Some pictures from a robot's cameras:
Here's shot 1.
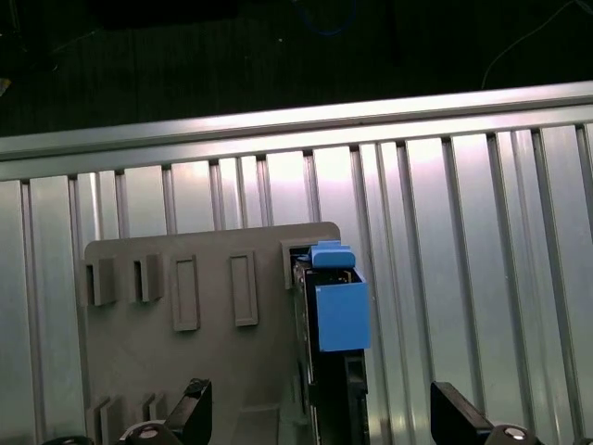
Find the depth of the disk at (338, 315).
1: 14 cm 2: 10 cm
1: 14 cm
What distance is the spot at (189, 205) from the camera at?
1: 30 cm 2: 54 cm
1: 30 cm
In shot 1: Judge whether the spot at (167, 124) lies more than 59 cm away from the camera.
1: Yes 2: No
2: No
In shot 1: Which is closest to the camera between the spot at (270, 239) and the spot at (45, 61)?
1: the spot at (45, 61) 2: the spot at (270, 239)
2: the spot at (270, 239)
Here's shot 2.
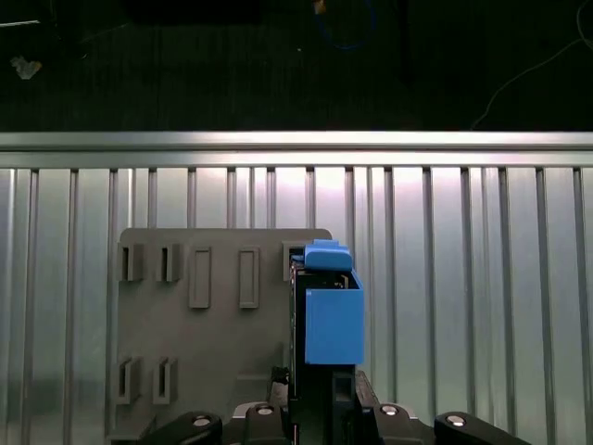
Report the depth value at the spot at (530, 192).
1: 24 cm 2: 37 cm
2: 37 cm
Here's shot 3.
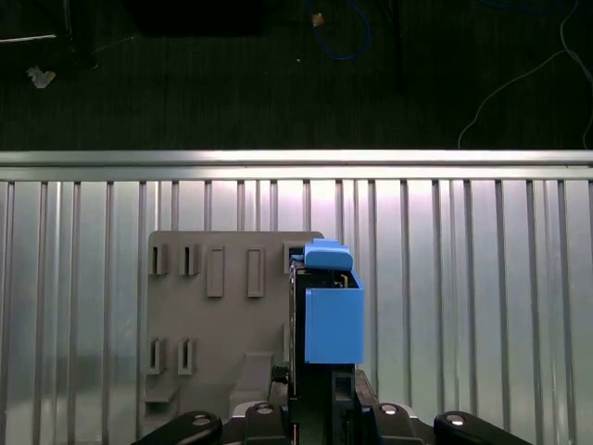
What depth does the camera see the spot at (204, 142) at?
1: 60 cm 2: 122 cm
2: 122 cm
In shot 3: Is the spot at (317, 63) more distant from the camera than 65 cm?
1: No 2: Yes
2: Yes
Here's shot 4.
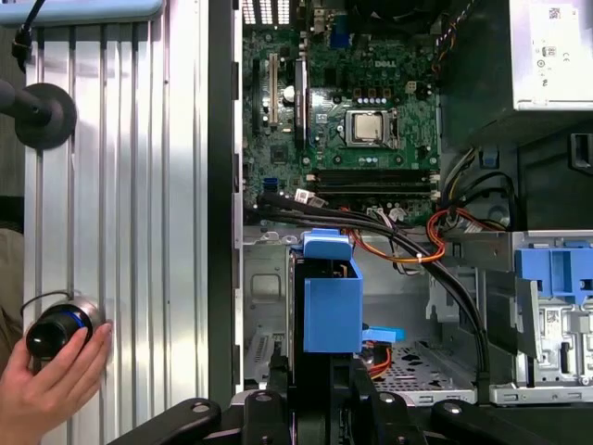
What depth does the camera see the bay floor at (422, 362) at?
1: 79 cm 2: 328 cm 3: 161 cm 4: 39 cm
4: 39 cm
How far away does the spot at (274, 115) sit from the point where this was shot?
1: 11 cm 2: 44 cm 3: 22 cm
2: 44 cm
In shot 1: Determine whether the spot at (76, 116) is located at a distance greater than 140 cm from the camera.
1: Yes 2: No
2: No
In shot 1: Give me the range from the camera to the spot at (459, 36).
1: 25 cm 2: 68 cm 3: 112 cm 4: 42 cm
3: 112 cm
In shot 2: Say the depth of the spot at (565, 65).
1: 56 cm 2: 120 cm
2: 120 cm
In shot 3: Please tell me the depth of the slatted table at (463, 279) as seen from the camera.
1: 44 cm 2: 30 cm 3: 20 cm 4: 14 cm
1: 44 cm
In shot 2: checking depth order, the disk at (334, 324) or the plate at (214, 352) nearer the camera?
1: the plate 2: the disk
2: the disk
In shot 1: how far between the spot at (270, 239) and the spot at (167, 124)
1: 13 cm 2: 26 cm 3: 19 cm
1: 13 cm
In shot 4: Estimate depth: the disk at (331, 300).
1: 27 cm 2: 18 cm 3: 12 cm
3: 12 cm
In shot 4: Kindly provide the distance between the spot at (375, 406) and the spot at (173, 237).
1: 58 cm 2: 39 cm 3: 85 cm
2: 39 cm
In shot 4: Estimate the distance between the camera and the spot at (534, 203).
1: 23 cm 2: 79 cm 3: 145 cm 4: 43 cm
4: 43 cm
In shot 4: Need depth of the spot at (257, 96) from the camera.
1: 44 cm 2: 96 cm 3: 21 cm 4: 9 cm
1: 44 cm
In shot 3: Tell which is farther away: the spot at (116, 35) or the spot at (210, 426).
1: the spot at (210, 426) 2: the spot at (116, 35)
2: the spot at (116, 35)
